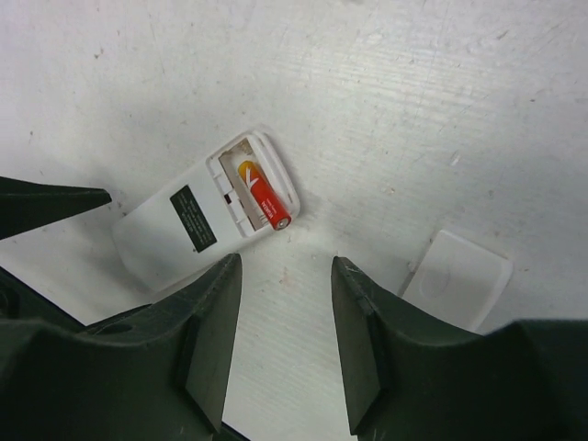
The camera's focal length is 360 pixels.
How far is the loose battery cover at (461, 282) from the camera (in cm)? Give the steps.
True size ≈ 3.7 cm
Edge pixels: (420, 262), (496, 300)
Size in the image = sqrt((496 - 420)^2 + (300 - 262)^2) = 85 px
Depth = focal length * true size / size in the image = 360 * 3.7 / 85 = 15.7 cm
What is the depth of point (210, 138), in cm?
21.4
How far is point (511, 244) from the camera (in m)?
0.156
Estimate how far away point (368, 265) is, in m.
0.186
